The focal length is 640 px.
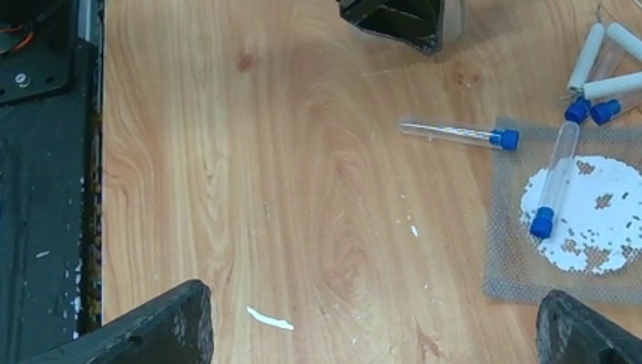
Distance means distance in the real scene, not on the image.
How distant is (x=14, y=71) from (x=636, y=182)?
0.48 m

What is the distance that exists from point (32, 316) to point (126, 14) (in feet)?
0.86

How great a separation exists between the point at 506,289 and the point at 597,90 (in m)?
0.14

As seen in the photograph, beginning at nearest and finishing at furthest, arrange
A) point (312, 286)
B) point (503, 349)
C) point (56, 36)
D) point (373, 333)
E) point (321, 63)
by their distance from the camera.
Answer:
1. point (503, 349)
2. point (373, 333)
3. point (312, 286)
4. point (321, 63)
5. point (56, 36)

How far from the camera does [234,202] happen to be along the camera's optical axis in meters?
0.45

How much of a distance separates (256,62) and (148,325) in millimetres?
409

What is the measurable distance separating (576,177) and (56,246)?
35.6 cm

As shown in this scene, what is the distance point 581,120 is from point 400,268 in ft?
0.51

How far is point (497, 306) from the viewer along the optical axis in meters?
0.37

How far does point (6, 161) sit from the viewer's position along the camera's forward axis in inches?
20.18

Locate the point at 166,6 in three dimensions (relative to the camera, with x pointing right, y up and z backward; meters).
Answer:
(-0.125, 0.145, -0.563)

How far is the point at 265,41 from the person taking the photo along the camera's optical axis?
0.52m

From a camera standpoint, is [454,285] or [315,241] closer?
[454,285]

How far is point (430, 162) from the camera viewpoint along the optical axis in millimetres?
429

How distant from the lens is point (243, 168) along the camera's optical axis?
46.3 centimetres

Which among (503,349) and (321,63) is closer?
(503,349)

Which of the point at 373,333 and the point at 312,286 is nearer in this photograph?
the point at 373,333

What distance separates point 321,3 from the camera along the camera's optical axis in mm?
524

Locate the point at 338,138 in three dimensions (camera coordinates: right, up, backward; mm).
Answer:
(14, 30, -457)

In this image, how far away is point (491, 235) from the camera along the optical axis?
39.2cm

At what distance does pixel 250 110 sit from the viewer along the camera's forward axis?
0.49 meters

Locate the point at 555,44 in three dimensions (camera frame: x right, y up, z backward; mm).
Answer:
(170, 99, -453)

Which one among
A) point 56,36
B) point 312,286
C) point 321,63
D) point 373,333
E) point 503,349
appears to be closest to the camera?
point 503,349
